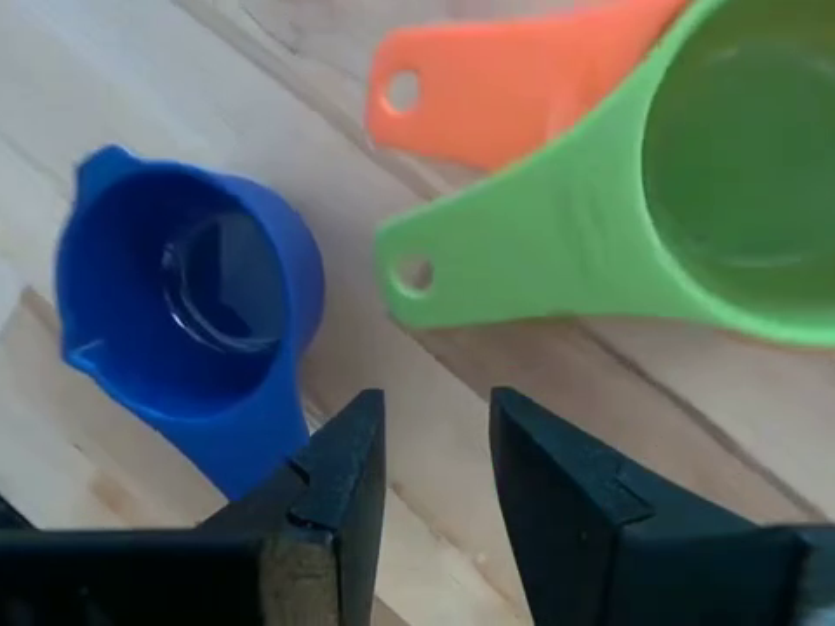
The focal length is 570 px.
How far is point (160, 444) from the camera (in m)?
0.228
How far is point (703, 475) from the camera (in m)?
0.182
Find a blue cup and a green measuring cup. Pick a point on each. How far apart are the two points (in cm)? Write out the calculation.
Blue cup: pixel (192, 279), depth ~ 20.4 cm
Green measuring cup: pixel (724, 207), depth ~ 16.0 cm
Gap in the image plane ~ 16.8 cm
Depth gap = 20.4 - 16.0 = 4.4 cm
Straight-line distance = sqrt(gap in the image plane**2 + depth gap**2) = sqrt(16.8**2 + 4.4**2) = 17.4 cm
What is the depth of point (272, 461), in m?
0.167
